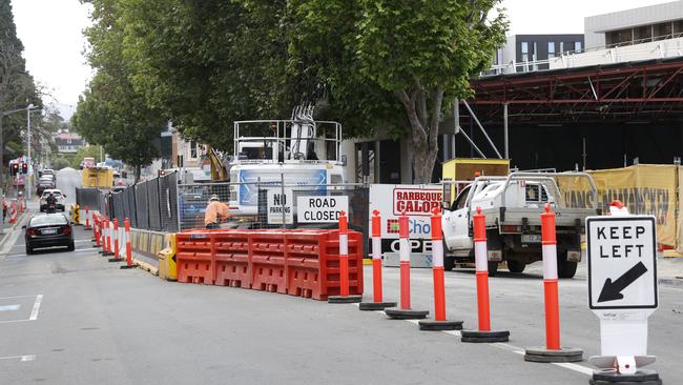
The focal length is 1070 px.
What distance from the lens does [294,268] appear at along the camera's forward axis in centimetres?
1645

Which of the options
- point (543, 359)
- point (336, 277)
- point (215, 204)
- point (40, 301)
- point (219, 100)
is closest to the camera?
point (543, 359)

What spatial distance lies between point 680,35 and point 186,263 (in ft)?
202

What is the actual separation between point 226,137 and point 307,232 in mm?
25839

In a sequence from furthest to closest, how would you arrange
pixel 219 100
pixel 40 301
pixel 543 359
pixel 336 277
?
pixel 219 100
pixel 40 301
pixel 336 277
pixel 543 359

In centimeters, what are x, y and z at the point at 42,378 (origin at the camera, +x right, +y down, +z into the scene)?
(-262, 162, 935)

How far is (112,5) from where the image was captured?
217ft

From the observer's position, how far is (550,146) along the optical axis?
62.1 m

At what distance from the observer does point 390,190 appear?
1040 inches

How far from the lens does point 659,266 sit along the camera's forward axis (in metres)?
22.8

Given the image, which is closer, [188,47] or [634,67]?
[188,47]

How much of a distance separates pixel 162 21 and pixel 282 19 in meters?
8.27

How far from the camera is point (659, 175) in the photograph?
25.6 m

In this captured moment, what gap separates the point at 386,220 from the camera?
86.2 ft

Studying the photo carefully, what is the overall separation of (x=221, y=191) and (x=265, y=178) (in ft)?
7.00

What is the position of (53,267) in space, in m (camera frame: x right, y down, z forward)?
(-8.29, 2.16, 30.72)

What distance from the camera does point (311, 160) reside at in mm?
30750

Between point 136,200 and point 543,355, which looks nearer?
point 543,355

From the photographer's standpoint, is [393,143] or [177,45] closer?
[177,45]

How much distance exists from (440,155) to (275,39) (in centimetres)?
1698

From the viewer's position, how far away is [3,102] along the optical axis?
64938mm

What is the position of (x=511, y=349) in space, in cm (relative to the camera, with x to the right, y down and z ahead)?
(155, 144, 979)

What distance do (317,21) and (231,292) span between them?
1623 cm
